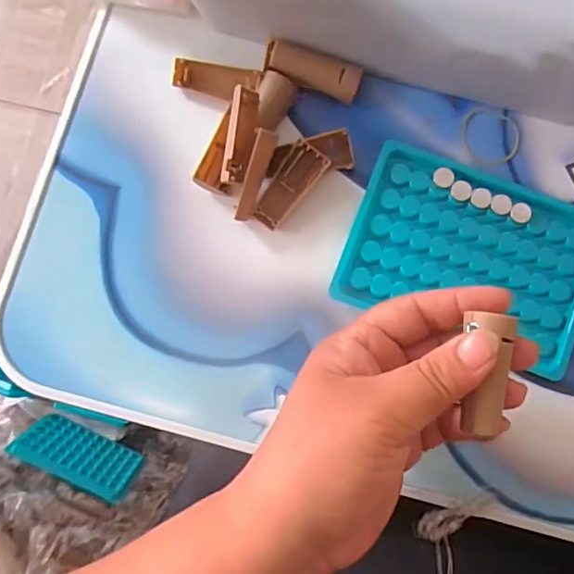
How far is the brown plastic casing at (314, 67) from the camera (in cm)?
29.3
